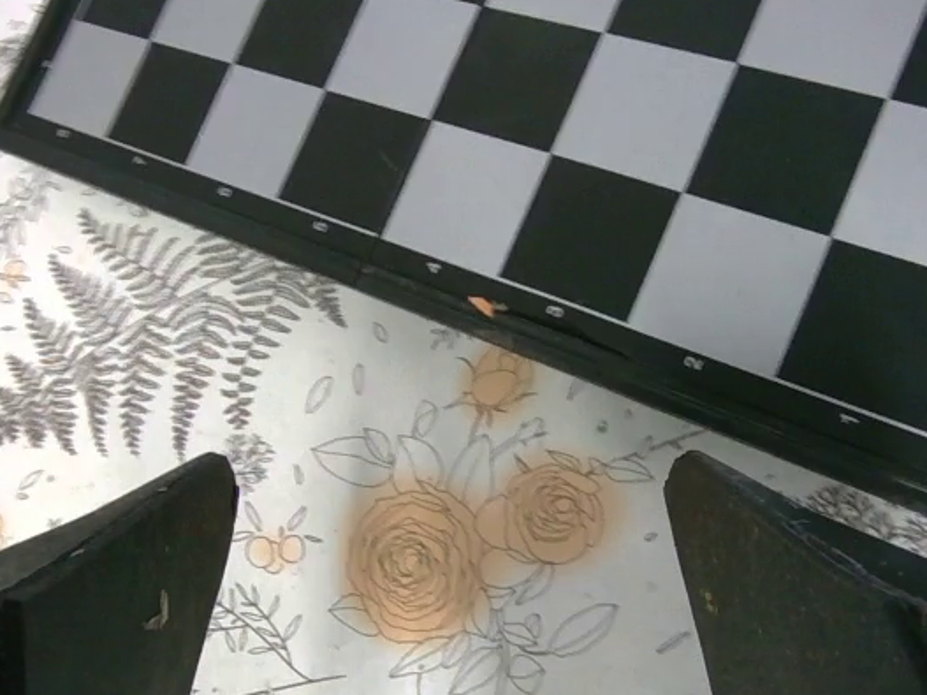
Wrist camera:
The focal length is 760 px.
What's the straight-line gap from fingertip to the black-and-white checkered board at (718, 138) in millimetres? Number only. 108
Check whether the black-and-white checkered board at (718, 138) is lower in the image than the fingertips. no
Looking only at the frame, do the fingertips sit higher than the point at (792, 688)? yes
